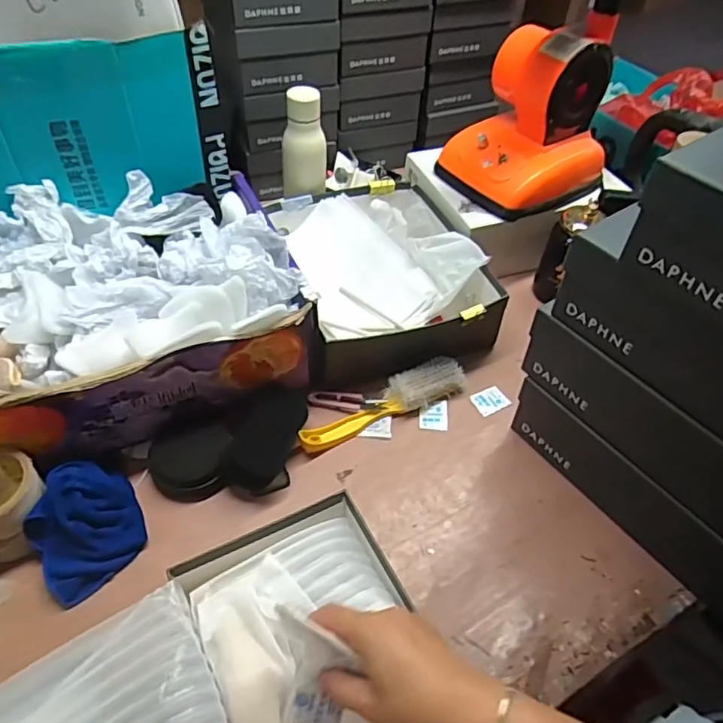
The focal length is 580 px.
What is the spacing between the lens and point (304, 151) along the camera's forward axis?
86.7cm

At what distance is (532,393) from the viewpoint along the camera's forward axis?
66.9 cm

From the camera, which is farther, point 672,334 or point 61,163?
point 61,163

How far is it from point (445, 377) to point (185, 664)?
43.7 centimetres

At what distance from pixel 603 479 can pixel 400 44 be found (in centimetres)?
75.7

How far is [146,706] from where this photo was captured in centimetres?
43.2

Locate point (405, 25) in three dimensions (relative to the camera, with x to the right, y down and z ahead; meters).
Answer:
(0.071, -0.542, 0.944)

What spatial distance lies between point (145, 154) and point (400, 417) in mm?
453

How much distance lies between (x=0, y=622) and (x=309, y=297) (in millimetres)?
443

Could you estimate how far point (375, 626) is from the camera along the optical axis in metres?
0.391

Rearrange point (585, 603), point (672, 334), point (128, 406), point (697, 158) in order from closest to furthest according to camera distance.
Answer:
1. point (697, 158)
2. point (672, 334)
3. point (585, 603)
4. point (128, 406)

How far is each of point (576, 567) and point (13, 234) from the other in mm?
751

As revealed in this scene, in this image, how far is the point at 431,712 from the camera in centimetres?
36.5

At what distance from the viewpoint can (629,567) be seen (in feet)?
2.018

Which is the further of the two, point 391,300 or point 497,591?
point 391,300

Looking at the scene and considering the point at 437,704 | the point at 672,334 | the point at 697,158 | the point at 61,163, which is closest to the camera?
the point at 437,704

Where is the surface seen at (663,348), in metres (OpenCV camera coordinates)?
(0.257, -0.011, 0.499)

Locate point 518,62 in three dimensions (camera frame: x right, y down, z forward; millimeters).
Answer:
(215, -411, 804)

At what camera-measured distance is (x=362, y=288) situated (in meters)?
0.867

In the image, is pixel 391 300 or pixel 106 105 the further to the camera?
pixel 391 300

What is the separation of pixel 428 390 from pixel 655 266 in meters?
0.332

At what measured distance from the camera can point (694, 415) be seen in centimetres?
50.6

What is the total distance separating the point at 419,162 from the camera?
931 mm
